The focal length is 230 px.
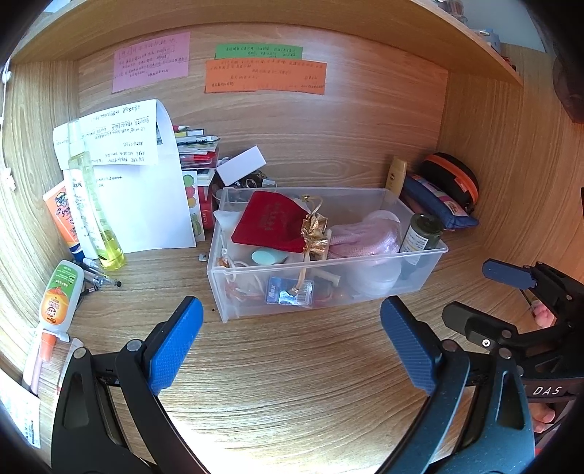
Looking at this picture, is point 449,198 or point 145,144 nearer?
point 145,144

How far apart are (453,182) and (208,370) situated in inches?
19.56

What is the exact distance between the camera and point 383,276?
0.220 m

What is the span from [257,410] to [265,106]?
41.6cm

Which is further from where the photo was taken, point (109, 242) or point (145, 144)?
point (109, 242)

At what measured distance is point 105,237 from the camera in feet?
0.741

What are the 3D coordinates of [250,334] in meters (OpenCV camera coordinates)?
(-0.041, 0.098, 0.206)

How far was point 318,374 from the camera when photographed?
174mm

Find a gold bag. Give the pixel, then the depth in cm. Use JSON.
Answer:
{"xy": [314, 233], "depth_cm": 22.0}

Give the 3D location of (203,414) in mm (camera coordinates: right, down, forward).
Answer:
(-74, 149, 132)

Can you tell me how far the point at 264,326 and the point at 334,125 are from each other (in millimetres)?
364

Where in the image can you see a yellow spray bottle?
(99, 219)

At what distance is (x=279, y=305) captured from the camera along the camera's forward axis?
218mm

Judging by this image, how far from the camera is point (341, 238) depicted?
26.2 centimetres

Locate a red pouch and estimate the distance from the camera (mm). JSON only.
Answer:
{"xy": [270, 222], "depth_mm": 205}

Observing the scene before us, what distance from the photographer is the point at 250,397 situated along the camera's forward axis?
0.152 m

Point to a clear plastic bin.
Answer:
[420, 257]

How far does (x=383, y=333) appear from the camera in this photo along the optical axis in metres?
0.210

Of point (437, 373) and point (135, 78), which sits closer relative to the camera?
point (437, 373)

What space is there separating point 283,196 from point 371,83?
320 mm

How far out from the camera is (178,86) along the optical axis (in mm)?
275
